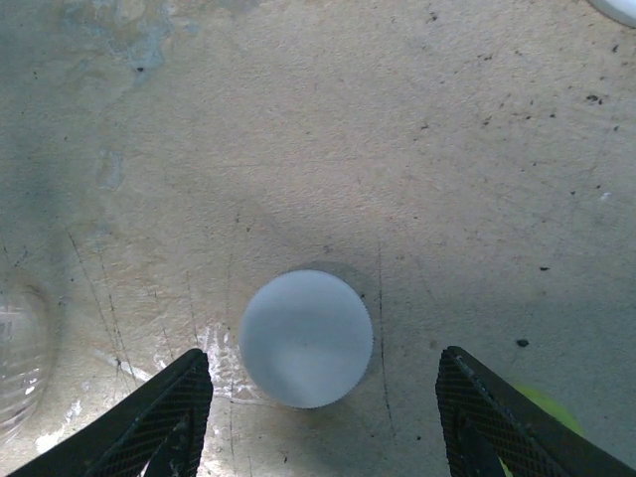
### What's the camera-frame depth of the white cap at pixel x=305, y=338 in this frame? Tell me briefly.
Close to 11.2 centimetres.

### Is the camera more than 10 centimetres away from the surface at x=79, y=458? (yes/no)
no

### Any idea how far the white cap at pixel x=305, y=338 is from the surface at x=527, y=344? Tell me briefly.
Straight line: 7.0 centimetres.

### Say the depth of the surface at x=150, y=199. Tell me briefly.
The depth is 13.0 centimetres.

